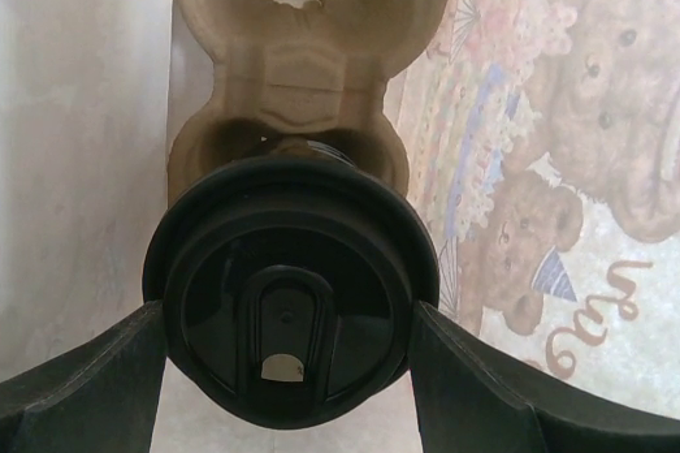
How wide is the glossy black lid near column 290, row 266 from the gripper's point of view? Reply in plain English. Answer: That'd be about 3.2 in.
